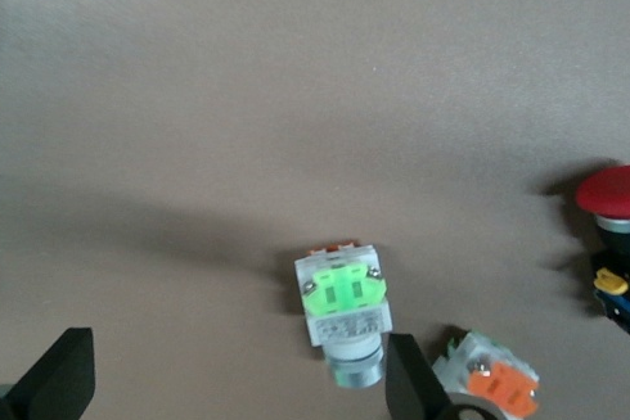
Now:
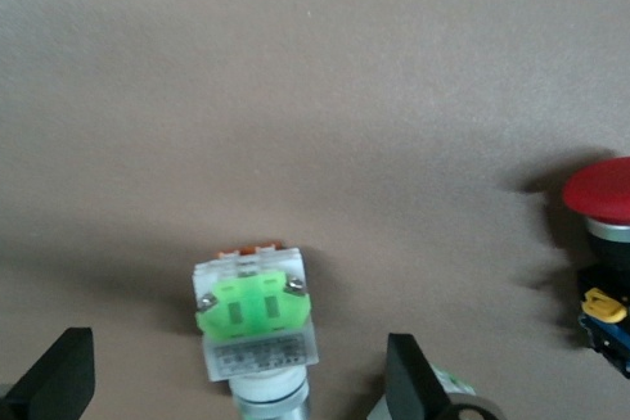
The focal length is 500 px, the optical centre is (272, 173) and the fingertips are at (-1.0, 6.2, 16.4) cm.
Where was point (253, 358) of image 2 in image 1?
[344, 328]
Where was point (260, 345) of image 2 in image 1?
[349, 318]
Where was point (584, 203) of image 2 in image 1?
[593, 204]
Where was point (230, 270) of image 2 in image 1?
[324, 263]
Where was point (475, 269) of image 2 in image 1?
[508, 256]
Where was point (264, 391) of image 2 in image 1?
[351, 352]
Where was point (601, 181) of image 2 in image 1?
[606, 186]
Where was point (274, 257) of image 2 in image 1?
[355, 253]
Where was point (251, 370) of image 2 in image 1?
[342, 337]
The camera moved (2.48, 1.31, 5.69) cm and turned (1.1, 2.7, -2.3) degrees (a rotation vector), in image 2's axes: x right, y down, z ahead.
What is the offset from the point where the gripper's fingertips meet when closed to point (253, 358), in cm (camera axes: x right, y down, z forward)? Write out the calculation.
Same point in image 1: (344, 328)
Lens distortion: small
With the camera's turn undone = (344, 328) rotated by (-1.1, -2.7, 2.3) degrees = (314, 340)
Disparity in x = 314 − 253 = 61 px
Pixels from centre = 314 − 272 = 42 px
Depth = (focal length × move right − pixels from centre × move ahead) ÷ disparity = (500 × 2.48 − 42 × 5.69) ÷ 61 = (1240 − 238.98) ÷ 61 = 1001.02 ÷ 61 = 16.4 cm
Right of the camera = (x − centre x) × depth ÷ focal length = (253 − 272) × 16.4 ÷ 500 = -0.6 cm
Down from the camera = (y − centre y) × depth ÷ focal length = (358 − 173) × 16.4 ÷ 500 = 6.1 cm
Offset = (right, down, depth) − fingertips = (-0.6, 6.1, 16.4) − (-1.0, 6.2, 16.4) = (0.4, -0.1, 0.0) cm
If I closed now, would that point be between the fingertips? yes
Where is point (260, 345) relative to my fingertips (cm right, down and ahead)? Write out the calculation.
Same point in image 1: (349, 318)
Lens distortion: small
With the camera's turn undone = (349, 318) rotated by (-1.1, -2.7, 2.3) degrees = (319, 330)
Disparity in x = 319 − 260 = 59 px
Pixels from centre = 319 − 272 = 47 px
Depth = (focal length × move right − pixels from centre × move ahead) ÷ disparity = (500 × 2.48 − 47 × 5.69) ÷ 59 = (1240 − 267.43) ÷ 59 = 972.57 ÷ 59 = 16.5 cm
Right of the camera = (x − centre x) × depth ÷ focal length = (260 − 272) × 16.5 ÷ 500 = -0.4 cm
Down from the camera = (y − centre y) × depth ÷ focal length = (345 − 173) × 16.5 ÷ 500 = 5.7 cm
Offset = (right, down, depth) − fingertips = (-0.4, 5.7, 16.5) − (-1.0, 6.2, 16.4) = (0.6, -0.5, 0.1) cm
If I closed now, would that point be between the fingertips? yes
